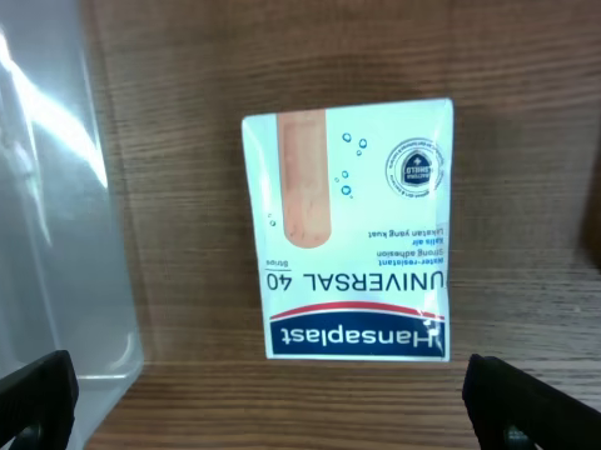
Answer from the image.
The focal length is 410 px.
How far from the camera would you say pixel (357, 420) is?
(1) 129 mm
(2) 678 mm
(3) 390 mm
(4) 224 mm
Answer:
(4) 224 mm
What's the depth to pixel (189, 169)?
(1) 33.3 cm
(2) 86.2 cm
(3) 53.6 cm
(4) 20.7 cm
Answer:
(4) 20.7 cm
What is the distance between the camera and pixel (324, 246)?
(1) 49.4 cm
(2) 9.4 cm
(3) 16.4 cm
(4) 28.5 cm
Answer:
(3) 16.4 cm
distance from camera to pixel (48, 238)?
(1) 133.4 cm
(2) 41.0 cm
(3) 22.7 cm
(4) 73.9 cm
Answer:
(3) 22.7 cm
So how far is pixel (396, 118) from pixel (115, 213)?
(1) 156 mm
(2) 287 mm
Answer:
(1) 156 mm
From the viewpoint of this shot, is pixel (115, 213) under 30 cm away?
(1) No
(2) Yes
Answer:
(2) Yes
